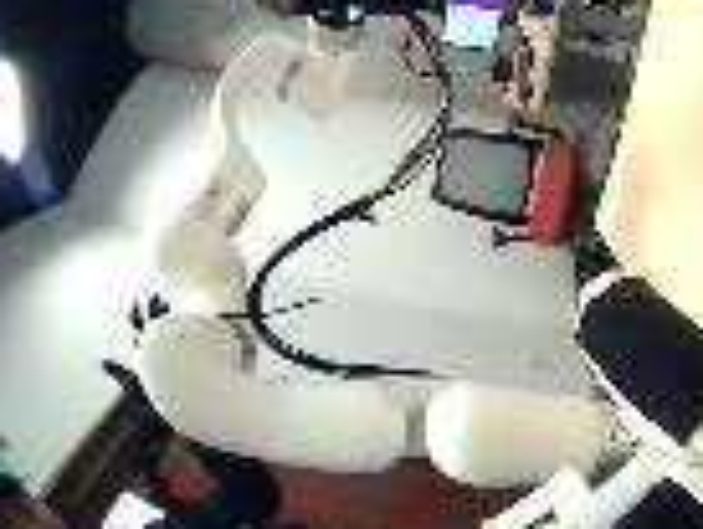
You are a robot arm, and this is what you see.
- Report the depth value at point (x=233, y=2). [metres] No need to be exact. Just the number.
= 2.14
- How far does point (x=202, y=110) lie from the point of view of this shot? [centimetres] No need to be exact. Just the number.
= 259
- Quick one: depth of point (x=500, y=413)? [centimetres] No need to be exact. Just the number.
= 37
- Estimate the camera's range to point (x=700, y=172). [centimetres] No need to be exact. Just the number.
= 33
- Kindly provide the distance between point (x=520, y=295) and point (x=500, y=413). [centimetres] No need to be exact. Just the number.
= 205
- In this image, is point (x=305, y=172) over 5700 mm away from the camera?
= no
